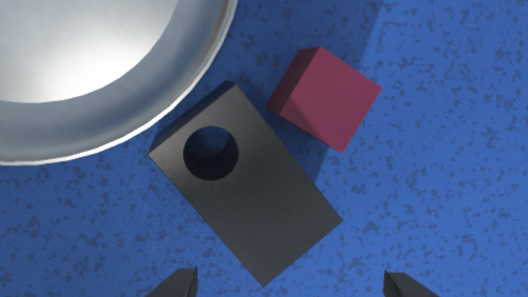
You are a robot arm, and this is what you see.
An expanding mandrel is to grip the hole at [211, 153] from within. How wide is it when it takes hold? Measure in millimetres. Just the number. 25
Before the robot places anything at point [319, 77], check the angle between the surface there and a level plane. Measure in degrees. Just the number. 0
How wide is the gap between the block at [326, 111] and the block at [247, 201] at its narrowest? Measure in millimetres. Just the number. 8
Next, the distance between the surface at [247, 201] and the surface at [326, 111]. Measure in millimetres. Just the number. 58
